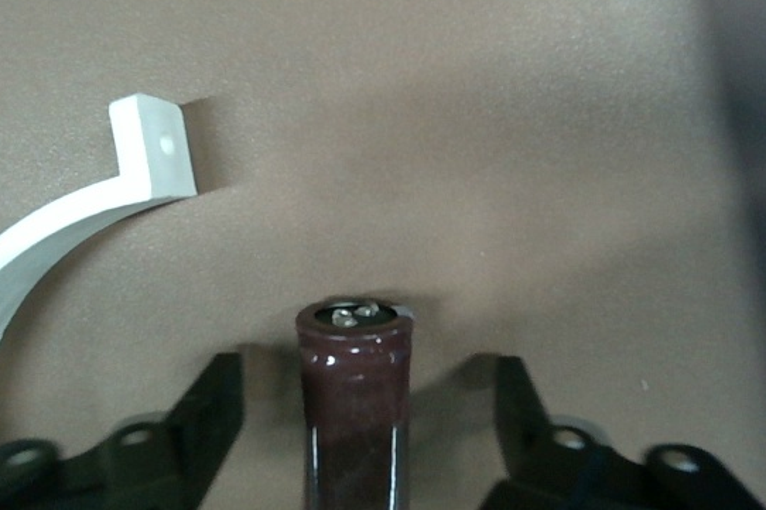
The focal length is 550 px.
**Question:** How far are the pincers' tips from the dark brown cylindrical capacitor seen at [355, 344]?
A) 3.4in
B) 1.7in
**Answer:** B

